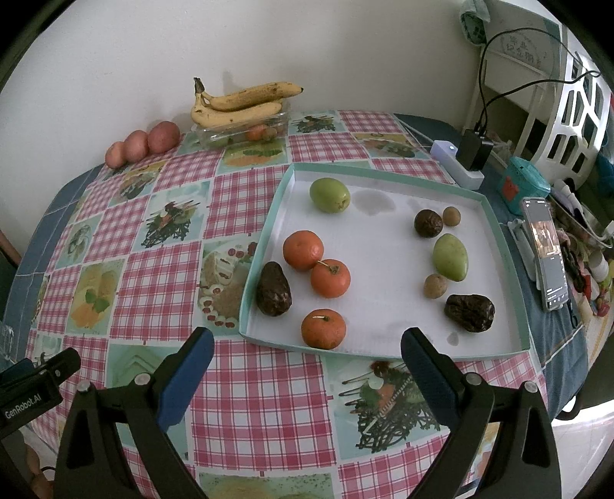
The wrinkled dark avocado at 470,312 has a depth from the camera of 18.1 cm.
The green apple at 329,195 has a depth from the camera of 25.6 cm.
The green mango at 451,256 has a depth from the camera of 20.7 cm.
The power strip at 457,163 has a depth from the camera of 31.6 cm.
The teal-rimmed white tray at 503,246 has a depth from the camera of 22.4 cm.
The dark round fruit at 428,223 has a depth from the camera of 23.8 cm.
